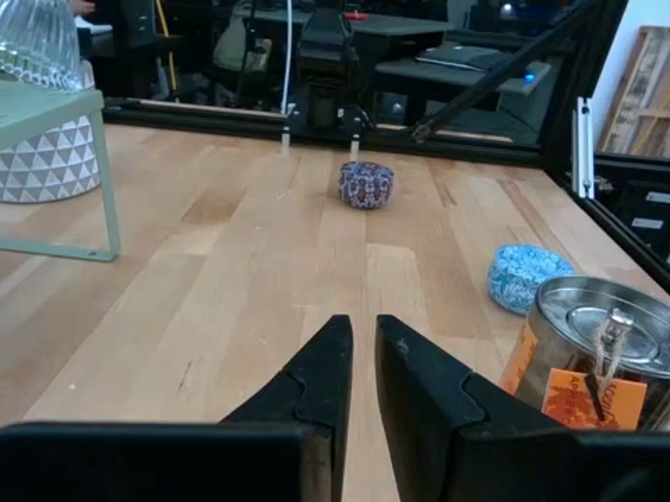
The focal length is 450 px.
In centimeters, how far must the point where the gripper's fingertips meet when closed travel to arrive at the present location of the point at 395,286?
29.2

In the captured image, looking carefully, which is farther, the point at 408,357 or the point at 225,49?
the point at 225,49

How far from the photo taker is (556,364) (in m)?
0.220

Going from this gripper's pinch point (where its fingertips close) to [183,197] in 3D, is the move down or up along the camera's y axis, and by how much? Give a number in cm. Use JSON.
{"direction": "up", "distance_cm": 8.2}

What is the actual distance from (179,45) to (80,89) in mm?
2543

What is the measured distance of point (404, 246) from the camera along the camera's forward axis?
0.462 metres

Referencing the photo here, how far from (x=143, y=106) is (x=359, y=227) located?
51.6 centimetres

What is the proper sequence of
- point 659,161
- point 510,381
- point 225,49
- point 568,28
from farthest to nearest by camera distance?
1. point 225,49
2. point 659,161
3. point 568,28
4. point 510,381

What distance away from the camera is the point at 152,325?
0.319 m

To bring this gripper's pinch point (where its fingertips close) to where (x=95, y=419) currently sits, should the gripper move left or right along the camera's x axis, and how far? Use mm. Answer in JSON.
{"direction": "left", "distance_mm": 141}

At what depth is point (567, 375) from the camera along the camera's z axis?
0.211m

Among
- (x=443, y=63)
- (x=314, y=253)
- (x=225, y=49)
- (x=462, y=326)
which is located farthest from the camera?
(x=225, y=49)

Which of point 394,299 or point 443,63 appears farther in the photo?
point 443,63

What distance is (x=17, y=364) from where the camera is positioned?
0.274 m

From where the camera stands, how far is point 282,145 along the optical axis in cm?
71.4

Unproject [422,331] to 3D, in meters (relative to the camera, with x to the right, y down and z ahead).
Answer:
(0.066, 0.061, 0.348)

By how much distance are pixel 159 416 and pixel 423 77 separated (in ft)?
3.407

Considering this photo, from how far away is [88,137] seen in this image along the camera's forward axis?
473 millimetres

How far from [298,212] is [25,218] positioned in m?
0.275

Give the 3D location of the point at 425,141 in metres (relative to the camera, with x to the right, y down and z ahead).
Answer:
(0.145, -0.178, 0.741)

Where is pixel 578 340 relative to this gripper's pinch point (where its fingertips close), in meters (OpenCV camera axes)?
(0.108, 0.022, 0.104)

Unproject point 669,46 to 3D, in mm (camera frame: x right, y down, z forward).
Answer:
(2431, -1490, 3370)

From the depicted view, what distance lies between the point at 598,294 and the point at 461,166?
0.501m

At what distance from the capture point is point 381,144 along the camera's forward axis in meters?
0.736

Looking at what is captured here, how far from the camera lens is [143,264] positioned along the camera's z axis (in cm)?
38.5

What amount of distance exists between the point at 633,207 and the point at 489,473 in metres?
0.843

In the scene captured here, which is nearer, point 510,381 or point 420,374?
point 420,374
